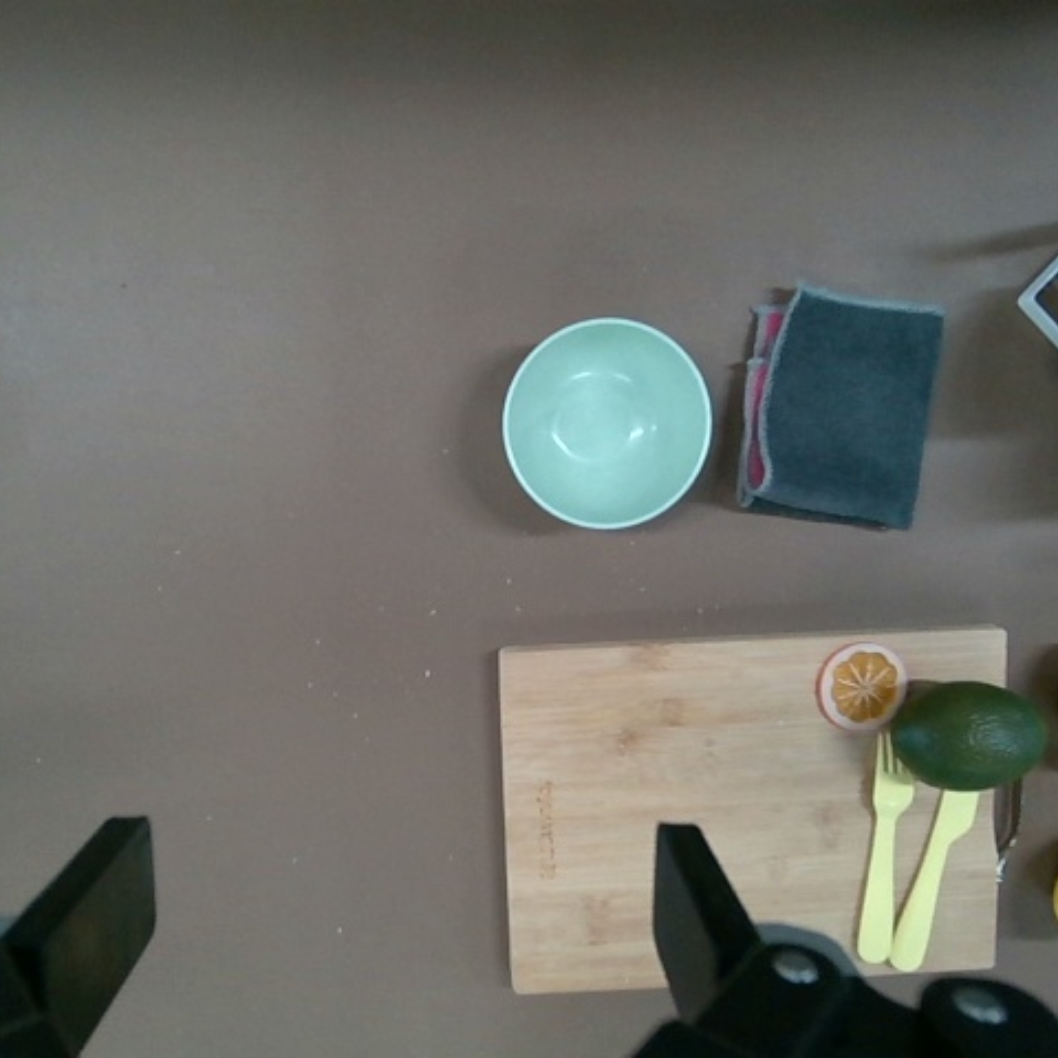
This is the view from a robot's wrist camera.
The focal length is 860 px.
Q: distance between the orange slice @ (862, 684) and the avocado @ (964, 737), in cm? 6.7
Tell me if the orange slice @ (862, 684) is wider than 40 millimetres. Yes.
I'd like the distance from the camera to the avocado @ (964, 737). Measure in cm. 49.6
